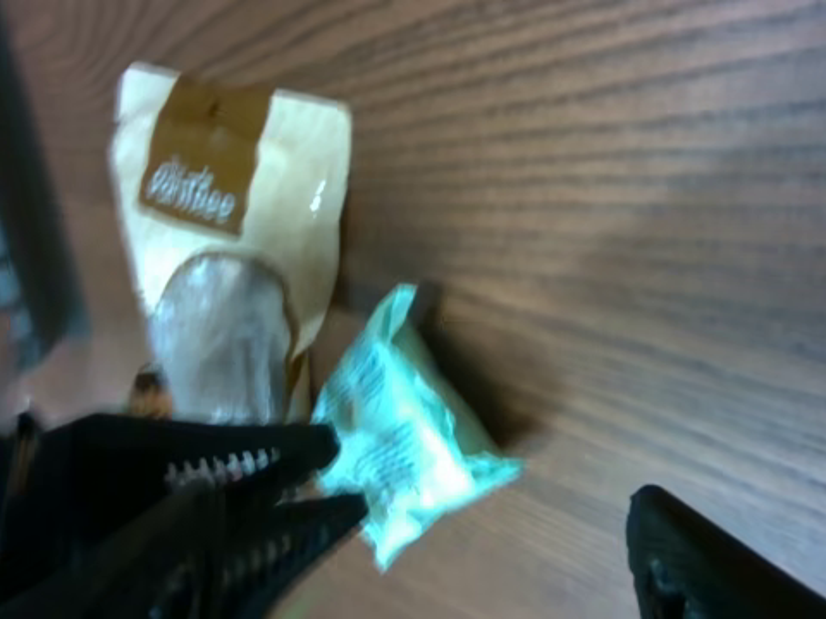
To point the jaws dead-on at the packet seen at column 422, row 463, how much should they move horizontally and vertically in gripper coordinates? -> It's 0.7 cm to the left and 5.7 cm down in the gripper's frame.
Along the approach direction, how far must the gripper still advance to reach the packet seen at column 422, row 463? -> About 8.0 cm, forward only.
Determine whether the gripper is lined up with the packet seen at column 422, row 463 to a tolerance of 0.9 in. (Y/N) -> N
